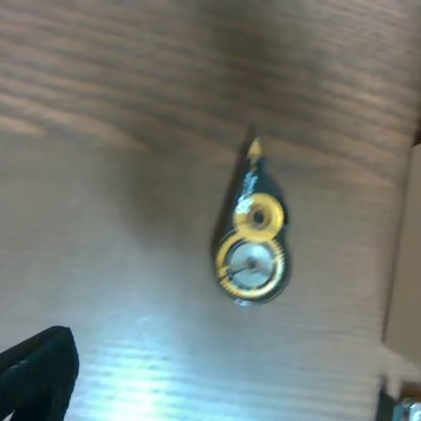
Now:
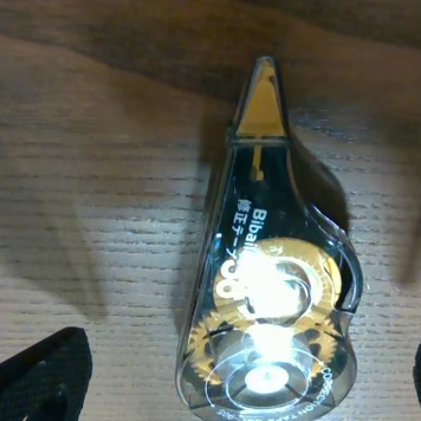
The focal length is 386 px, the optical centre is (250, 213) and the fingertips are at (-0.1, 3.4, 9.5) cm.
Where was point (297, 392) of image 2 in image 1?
[266, 273]
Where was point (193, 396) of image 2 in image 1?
[219, 272]
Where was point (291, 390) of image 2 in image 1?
[260, 271]
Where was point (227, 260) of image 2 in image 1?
[240, 198]
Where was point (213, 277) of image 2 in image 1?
[234, 205]
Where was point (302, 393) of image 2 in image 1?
[264, 274]
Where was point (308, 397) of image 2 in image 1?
[271, 277]
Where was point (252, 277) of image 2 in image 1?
[249, 206]
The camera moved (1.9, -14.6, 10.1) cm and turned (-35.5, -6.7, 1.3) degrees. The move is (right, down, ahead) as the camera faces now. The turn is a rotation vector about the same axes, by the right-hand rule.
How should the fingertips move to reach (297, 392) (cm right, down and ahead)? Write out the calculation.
Match in image 1: (266, 273)
Lens distortion: small
Without the rotation = (266, 273) rotated by (35.5, 6.7, -1.3) degrees = (316, 17)
Parallax in y = 17 - 392 = -375 px
Pixels from centre = 17 - 213 = -196 px
Depth = (focal length × move down - pixels from centre × move ahead) / parallax = (386 × (-14.6) - (-196) × 10.1) / (-375) = (-5635.6 - (-1979.6)) / (-375) = -3656 / (-375) = 9.7 cm
Right of the camera = (x - centre x) × depth / focal length = (297 - 250) × 9.7 / 386 = 1.2 cm
Down from the camera = (y - centre y) × depth / focal length = (392 - 213) × 9.7 / 386 = 4.5 cm
From the fingertips = (right, down, depth) - fingertips = (1.2, 4.5, 9.7) - (-0.1, 3.4, 9.5) = (1.3, 1.1, 0.2) cm
Is that point where the fingertips would close? maybe
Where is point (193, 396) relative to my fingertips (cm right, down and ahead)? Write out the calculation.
Match in image 1: (219, 272)
Lens distortion: small
Without the rotation = (219, 272) rotated by (35.5, 6.7, -1.3) degrees = (263, 18)
Parallax in y = 18 - 396 = -378 px
Pixels from centre = 18 - 213 = -195 px
Depth = (focal length × move down - pixels from centre × move ahead) / parallax = (386 × (-14.6) - (-195) × 10.1) / (-378) = (-5635.6 - (-1969.5)) / (-378) = -3666.1 / (-378) = 9.7 cm
Right of the camera = (x - centre x) × depth / focal length = (193 - 250) × 9.7 / 386 = -1.4 cm
Down from the camera = (y - centre y) × depth / focal length = (396 - 213) × 9.7 / 386 = 4.6 cm
From the fingertips = (right, down, depth) - fingertips = (-1.4, 4.6, 9.7) - (-0.1, 3.4, 9.5) = (-1.3, 1.2, 0.2) cm
Is that point where the fingertips would close? maybe
